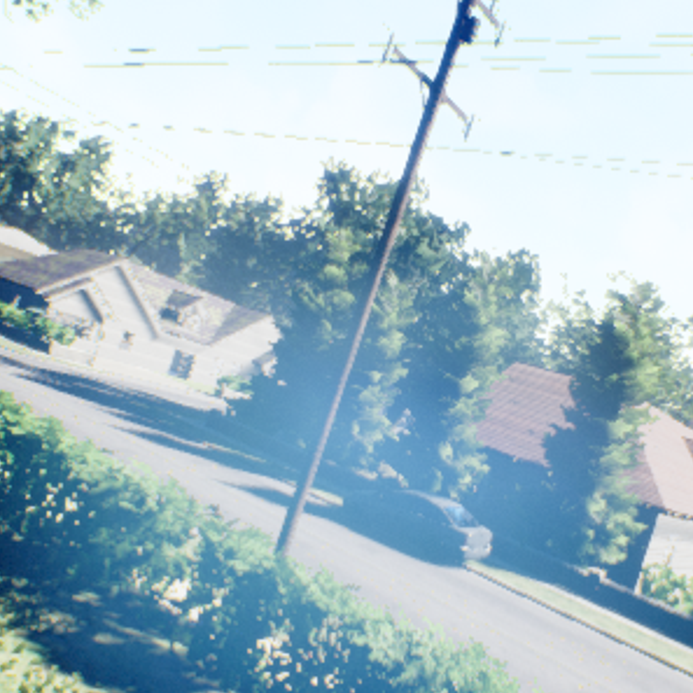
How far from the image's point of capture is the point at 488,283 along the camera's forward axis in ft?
98.5

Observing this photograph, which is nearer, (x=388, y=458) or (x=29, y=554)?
(x=29, y=554)

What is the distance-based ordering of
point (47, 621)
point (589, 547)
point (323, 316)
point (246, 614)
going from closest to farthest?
1. point (246, 614)
2. point (47, 621)
3. point (589, 547)
4. point (323, 316)

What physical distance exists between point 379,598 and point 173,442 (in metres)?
15.0

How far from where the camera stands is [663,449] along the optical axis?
3171cm

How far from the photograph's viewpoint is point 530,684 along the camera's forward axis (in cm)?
1299

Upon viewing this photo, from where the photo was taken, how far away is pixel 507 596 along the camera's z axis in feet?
64.8

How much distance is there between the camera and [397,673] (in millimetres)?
7611

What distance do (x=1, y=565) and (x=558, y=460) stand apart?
1763cm

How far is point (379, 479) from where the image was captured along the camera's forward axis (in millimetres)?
29560

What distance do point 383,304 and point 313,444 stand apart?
22.2 metres

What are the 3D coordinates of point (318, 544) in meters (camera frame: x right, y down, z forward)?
(-0.59, 5.11, 19.11)

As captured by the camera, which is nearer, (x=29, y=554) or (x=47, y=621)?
(x=47, y=621)

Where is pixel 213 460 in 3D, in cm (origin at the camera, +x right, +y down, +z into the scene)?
(-453, 416, 2741)

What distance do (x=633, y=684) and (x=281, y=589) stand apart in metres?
9.90

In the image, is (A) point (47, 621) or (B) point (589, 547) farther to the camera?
(B) point (589, 547)

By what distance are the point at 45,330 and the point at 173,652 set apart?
4178 centimetres

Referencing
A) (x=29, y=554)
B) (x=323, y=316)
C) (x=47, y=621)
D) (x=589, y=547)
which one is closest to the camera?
(x=47, y=621)

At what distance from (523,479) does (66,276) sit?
40775mm

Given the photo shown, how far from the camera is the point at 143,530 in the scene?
1186cm

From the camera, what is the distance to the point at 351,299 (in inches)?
1395

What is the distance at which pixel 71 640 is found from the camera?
32.3 ft

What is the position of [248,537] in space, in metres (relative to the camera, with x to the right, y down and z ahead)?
(-1.30, 2.72, 10.70)
